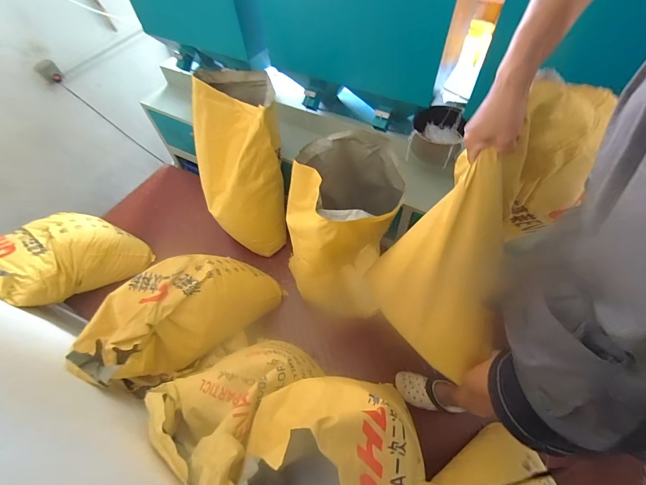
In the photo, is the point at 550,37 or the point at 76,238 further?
the point at 76,238

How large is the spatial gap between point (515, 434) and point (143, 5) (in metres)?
1.73

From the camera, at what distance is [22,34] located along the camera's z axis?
3.997 ft

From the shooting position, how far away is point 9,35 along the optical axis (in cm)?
119.5

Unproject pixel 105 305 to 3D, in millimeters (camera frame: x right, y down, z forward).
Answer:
(-616, 178, 853)

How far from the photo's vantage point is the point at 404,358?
116.8cm

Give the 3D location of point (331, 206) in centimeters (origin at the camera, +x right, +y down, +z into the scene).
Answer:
(2.9, -12.0, 100.7)

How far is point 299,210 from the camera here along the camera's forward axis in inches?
36.38

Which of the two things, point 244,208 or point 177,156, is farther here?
point 177,156

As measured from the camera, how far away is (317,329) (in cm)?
124.5

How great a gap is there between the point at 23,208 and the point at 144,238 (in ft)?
2.06

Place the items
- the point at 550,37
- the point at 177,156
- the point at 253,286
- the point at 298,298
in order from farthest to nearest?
the point at 177,156
the point at 298,298
the point at 253,286
the point at 550,37

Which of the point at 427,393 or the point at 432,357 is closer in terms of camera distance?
the point at 432,357

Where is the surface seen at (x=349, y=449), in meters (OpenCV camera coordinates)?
(0.047, 0.372, 0.541)

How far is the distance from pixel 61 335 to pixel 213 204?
0.64 metres

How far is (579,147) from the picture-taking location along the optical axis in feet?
1.61

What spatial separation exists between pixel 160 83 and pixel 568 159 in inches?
75.40

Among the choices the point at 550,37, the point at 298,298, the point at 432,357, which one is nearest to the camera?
the point at 550,37

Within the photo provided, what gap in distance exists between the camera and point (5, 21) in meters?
1.17

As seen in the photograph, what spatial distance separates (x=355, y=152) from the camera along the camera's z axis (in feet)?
3.10

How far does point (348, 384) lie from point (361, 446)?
160mm

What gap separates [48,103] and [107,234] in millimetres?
709

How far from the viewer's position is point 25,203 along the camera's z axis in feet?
4.79
